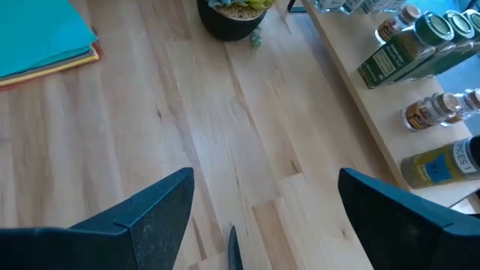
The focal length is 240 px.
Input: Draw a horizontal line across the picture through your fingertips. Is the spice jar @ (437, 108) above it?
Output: Yes.
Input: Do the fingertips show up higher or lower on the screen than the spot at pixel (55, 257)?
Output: Higher.
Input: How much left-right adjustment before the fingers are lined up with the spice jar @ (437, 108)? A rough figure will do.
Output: 25 cm right.
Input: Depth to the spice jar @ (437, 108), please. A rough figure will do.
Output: 32 cm.
